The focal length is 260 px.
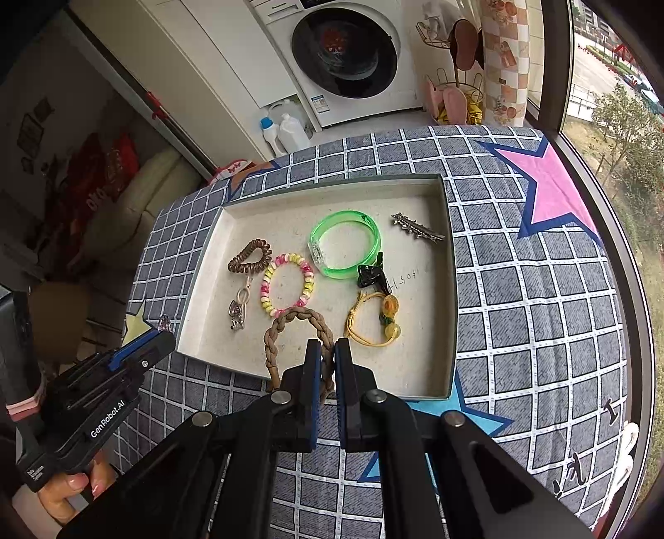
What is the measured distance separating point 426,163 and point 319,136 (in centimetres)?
122.0

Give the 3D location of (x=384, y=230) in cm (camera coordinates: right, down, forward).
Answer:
(6.2, -5.4, 25.5)

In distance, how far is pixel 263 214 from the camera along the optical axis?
332 millimetres

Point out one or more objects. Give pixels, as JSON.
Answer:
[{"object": "brown braided bracelet", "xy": [291, 324]}]

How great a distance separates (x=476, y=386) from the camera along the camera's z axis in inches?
6.75

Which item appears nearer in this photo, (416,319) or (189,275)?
(416,319)

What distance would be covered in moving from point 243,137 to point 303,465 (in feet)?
4.00

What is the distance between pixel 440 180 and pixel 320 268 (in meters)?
0.15

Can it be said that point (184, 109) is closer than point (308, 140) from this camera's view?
Yes

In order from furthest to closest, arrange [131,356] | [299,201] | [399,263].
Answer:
[299,201] → [399,263] → [131,356]

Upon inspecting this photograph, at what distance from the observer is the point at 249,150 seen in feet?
3.52

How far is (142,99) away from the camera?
0.68 metres

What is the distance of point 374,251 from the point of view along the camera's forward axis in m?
0.23

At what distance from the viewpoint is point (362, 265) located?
22.8cm

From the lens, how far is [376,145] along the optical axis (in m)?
0.31

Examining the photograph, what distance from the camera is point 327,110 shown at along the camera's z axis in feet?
3.72

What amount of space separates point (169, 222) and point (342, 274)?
40.6 cm

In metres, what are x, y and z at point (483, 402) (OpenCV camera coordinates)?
(0.130, 0.099, 0.163)
